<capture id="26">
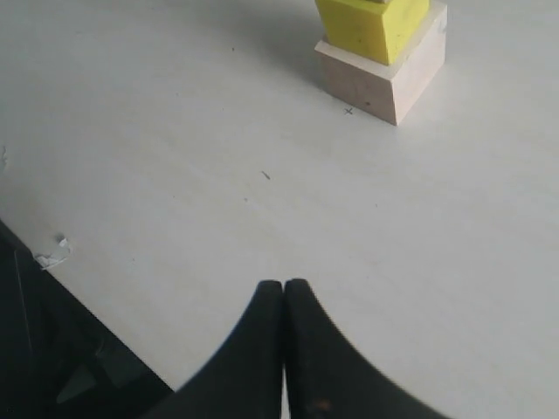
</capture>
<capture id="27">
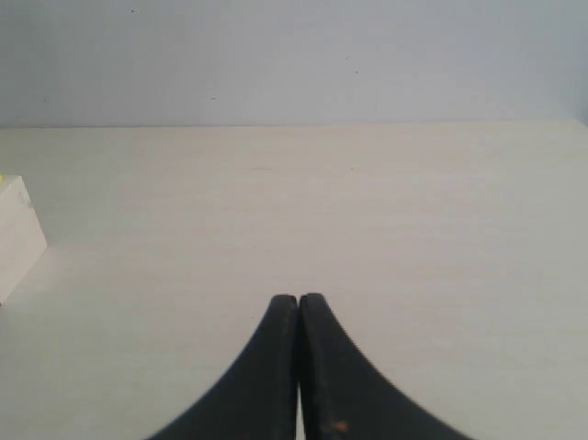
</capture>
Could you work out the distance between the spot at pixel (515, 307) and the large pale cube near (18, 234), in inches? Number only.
16.8

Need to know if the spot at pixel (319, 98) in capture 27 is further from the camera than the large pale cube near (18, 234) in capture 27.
Yes

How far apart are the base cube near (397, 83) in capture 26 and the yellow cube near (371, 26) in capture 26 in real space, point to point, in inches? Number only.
2.4

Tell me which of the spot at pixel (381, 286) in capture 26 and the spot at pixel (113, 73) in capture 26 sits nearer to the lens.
spot at pixel (381, 286) in capture 26

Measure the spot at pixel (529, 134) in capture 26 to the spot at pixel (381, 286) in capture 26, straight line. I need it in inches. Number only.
7.2

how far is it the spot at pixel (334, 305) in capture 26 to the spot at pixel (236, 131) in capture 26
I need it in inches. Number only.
8.4

